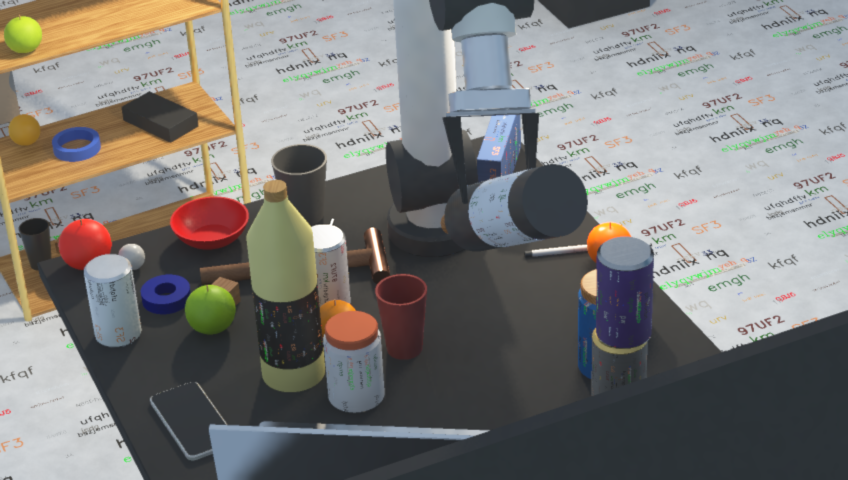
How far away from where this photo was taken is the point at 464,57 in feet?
8.176

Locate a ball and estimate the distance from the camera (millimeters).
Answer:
(133, 255), 2917 millimeters

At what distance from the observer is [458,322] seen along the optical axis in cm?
280.5

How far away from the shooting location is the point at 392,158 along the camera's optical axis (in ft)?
9.510

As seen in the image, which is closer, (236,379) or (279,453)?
(279,453)

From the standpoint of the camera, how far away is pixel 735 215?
14.352 feet

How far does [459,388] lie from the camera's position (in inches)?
105.71

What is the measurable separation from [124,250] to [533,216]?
820 millimetres

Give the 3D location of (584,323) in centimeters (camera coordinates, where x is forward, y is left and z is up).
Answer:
(263.6, -21.6, -11.2)

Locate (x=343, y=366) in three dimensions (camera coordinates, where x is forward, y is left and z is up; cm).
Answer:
(260.0, 10.7, -16.8)

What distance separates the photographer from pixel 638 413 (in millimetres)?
2098

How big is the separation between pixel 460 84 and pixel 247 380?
2.269 meters

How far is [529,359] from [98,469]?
52.15 inches

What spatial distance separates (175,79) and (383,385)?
2.450 meters

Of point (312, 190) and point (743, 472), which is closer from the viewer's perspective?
point (743, 472)

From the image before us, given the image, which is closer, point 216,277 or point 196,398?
point 196,398

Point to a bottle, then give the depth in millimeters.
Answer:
(285, 294), 2597 millimeters

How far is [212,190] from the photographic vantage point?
4.523 metres

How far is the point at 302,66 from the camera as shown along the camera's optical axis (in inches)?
196.48
